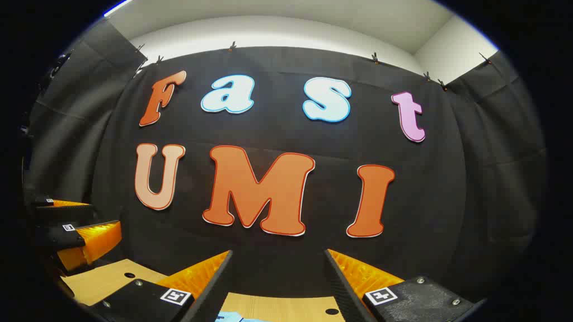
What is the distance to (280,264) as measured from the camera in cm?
54.3

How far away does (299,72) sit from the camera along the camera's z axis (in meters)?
0.69

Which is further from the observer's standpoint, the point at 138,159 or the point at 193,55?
the point at 193,55

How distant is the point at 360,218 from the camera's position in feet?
1.86

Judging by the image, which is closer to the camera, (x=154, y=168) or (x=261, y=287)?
(x=261, y=287)

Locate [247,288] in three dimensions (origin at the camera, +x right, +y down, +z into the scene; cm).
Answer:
(-14.5, 55.2, 51.5)

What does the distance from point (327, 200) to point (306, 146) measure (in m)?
0.22

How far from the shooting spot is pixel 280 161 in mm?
599

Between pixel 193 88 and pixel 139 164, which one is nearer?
pixel 139 164

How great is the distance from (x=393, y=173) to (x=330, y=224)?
323mm

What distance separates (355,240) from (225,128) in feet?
2.20

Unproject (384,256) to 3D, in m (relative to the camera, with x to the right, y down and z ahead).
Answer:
(0.407, 0.425, 0.550)

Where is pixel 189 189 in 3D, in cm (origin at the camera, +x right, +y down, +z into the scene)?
(-35.2, 11.4, 57.7)

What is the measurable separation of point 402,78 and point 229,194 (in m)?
1.03

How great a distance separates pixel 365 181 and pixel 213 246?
2.000 feet

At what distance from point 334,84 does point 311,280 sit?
0.89 meters

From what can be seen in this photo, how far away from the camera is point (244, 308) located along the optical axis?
1.314 ft

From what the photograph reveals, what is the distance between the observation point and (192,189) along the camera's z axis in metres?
0.58

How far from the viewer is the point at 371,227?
0.56 metres

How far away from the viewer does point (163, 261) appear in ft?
1.65

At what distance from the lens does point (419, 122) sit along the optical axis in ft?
2.09
